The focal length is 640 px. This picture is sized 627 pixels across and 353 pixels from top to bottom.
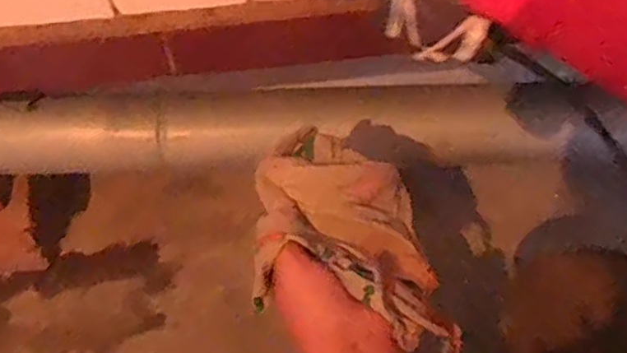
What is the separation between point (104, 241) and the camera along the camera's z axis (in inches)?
38.90

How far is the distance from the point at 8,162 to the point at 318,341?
21.06 inches

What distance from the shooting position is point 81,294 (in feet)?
3.20

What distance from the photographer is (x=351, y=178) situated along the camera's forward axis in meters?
0.45

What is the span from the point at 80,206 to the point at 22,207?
0.272 feet

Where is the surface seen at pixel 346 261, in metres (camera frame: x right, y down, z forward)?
(0.021, 0.055, 0.420)

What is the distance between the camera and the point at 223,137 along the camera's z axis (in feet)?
2.35

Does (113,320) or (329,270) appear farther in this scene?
(113,320)

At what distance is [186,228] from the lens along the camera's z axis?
99.9 cm

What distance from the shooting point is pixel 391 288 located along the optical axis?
0.41 m

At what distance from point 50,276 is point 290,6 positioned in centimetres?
66.3

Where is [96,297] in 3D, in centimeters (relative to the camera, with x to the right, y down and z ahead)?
(-33.0, 18.4, 97.6)

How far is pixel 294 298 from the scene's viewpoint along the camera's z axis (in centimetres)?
41.3

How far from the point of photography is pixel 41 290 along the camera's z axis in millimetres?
968

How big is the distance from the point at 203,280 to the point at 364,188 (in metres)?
0.59

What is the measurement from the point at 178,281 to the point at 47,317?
0.21 m

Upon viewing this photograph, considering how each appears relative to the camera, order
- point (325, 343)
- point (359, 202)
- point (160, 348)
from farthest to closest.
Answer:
point (160, 348)
point (359, 202)
point (325, 343)

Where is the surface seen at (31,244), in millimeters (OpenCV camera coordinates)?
(-426, 103, 964)

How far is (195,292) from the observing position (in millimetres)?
977

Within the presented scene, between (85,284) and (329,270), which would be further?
(85,284)

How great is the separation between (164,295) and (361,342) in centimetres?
62.3

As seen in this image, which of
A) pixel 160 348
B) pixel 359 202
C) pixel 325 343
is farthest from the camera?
pixel 160 348

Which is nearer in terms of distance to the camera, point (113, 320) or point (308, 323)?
point (308, 323)
